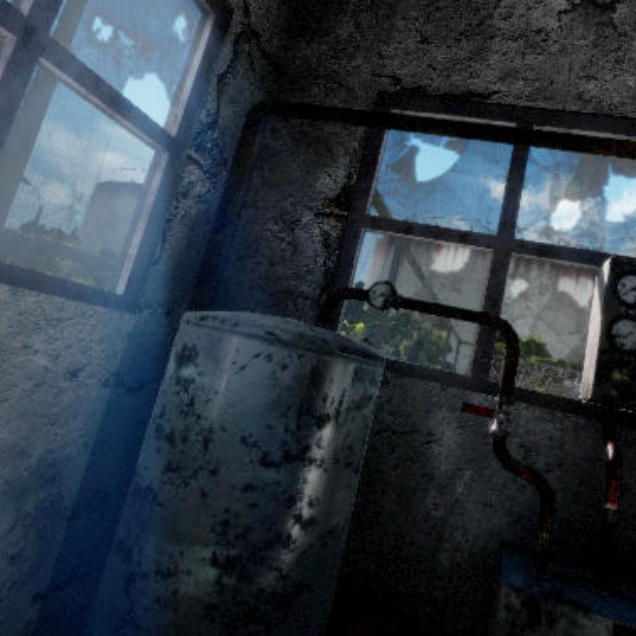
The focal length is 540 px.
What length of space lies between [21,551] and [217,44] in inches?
144

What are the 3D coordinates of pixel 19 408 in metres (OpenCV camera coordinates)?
(-1.62, 0.47, 3.34)

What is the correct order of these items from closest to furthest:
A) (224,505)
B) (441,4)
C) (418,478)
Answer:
(224,505)
(418,478)
(441,4)

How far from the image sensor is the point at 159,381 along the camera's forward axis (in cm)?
450

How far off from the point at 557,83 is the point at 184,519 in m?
4.33

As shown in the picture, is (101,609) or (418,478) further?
(418,478)

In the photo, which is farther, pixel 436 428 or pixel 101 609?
pixel 436 428

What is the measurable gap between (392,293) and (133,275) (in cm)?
184

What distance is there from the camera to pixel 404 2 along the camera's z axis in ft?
15.9

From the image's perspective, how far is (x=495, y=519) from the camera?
159 inches

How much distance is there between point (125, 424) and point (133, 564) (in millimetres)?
1154

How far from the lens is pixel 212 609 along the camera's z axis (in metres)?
3.15

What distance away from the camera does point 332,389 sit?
332 cm

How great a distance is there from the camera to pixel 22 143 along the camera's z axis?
30.1 ft

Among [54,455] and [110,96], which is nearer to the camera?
[110,96]

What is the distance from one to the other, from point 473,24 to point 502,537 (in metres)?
4.37

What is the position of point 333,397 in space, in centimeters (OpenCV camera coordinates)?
(12, 46, 333)

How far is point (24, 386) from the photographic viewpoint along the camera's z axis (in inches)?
131

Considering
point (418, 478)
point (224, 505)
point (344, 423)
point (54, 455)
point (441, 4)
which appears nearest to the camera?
point (224, 505)

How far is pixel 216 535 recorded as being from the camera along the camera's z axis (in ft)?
10.4

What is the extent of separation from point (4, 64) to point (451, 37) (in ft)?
11.9

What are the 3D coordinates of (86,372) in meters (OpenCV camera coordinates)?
(-1.44, 0.32, 3.75)

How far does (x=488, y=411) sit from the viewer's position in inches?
145
